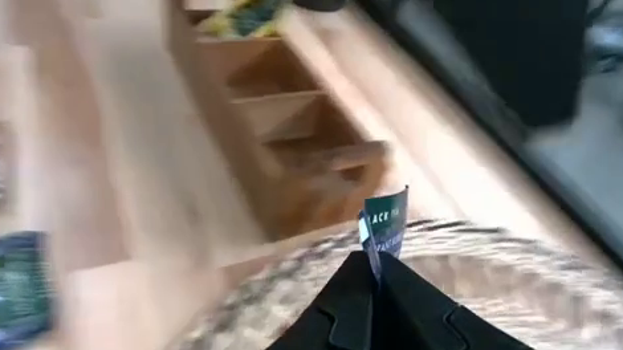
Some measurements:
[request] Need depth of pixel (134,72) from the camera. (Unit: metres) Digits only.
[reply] 0.371
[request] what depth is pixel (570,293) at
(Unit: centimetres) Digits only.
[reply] 27.9
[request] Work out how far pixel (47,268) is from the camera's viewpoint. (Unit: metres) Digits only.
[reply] 0.229
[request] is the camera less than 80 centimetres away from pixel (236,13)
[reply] yes
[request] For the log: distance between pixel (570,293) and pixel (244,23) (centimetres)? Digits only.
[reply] 33.0
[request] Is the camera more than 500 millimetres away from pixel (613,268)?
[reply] no
